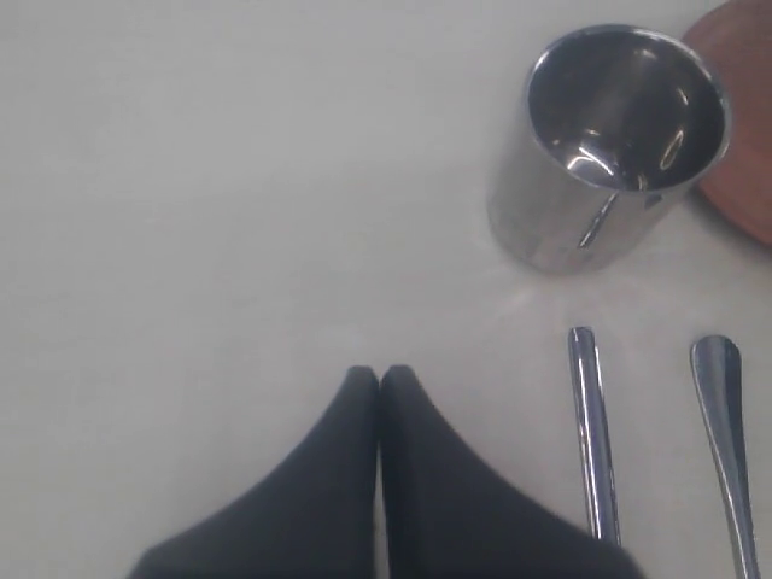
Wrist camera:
**Question:** what depth is the shiny steel cup at pixel (625, 117) at
**Answer:** approx. 25.4 centimetres

**Question:** Hey, how wide's the shiny steel cup at pixel (625, 117)?
**Answer:** approx. 6.9 centimetres

